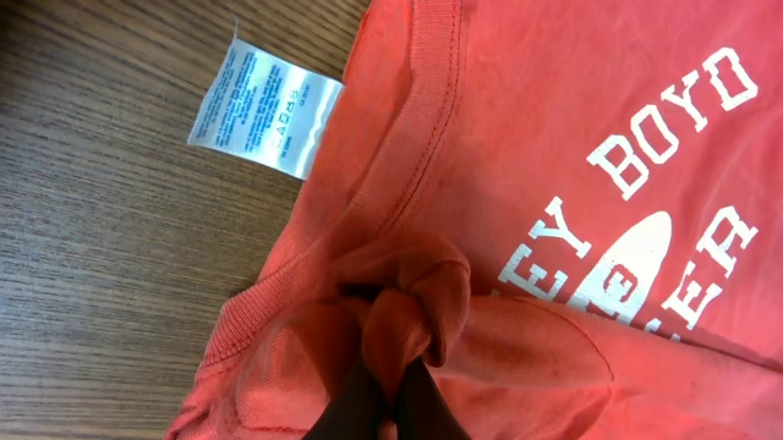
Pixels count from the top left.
Would a person facing the camera need to reach to their left to get the small white tag seen at column 270, row 99?
(1) yes (2) no
(2) no

To shove the small white tag seen at column 270, row 99 toward the middle of the image, which side of it do you press on, left or right?
(1) right (2) left
(2) left

